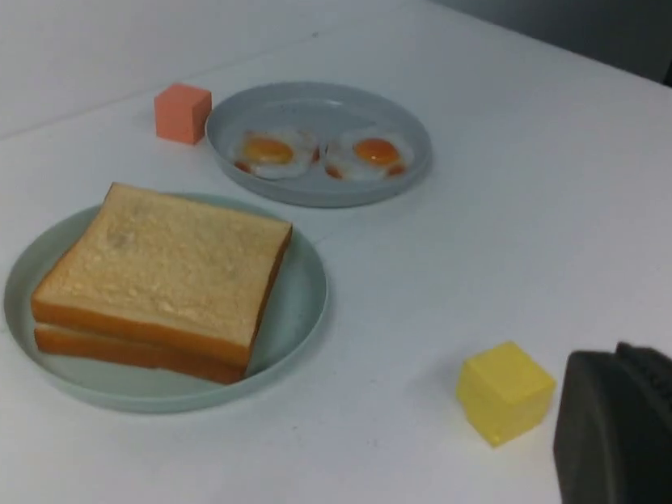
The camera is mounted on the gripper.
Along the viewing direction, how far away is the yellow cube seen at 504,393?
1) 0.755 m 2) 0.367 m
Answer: 2
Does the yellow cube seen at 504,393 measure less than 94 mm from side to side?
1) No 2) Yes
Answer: 2
